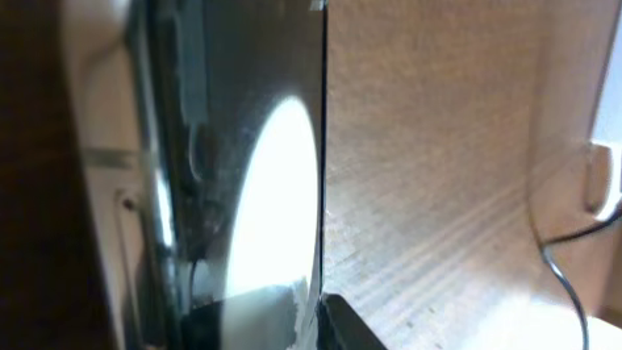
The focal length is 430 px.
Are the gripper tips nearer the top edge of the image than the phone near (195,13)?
no
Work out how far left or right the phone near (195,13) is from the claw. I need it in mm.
left 11 millimetres
